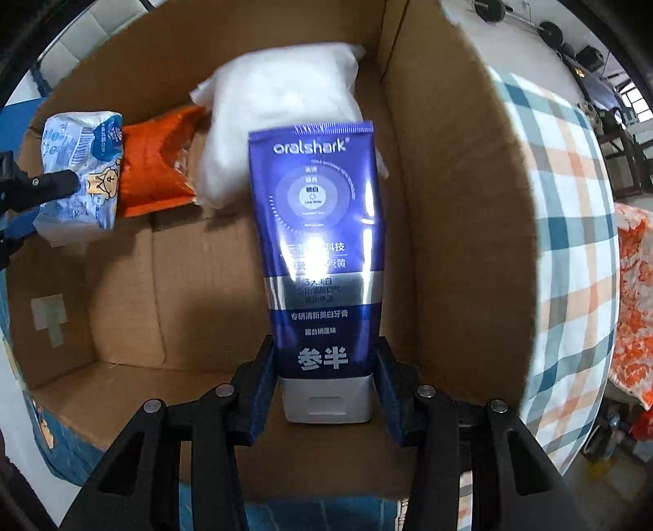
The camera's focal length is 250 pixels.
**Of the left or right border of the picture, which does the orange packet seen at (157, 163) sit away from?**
right

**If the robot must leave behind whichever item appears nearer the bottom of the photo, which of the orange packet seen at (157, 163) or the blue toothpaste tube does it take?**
the orange packet

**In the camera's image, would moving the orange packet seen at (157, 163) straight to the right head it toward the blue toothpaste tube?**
yes

